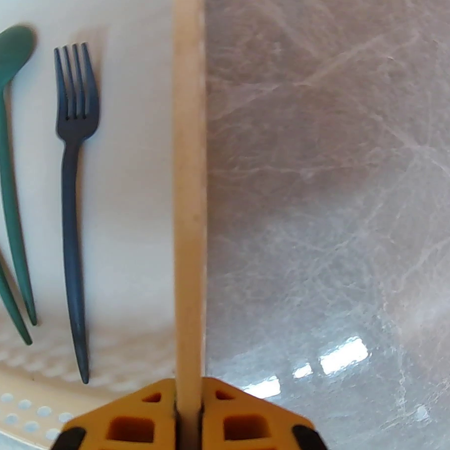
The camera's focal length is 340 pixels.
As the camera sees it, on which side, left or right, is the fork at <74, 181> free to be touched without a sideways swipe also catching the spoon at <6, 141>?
right

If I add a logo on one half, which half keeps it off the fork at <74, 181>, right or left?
right

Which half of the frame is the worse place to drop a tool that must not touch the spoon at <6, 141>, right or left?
left

